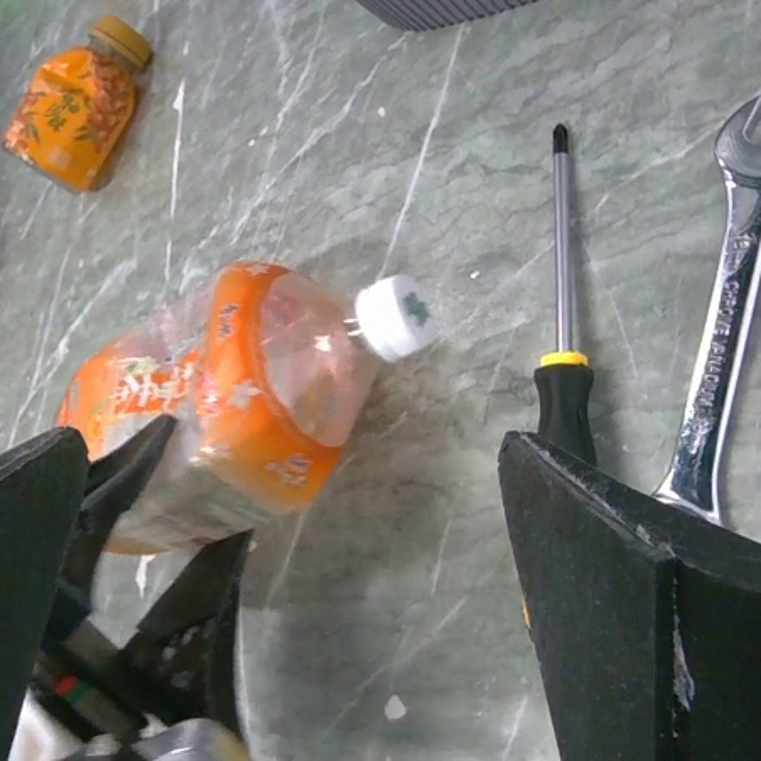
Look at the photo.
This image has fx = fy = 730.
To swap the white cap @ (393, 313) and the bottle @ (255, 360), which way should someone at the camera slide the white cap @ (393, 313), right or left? left
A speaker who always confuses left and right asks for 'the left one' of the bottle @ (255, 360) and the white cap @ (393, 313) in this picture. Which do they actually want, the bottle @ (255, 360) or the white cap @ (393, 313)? the white cap
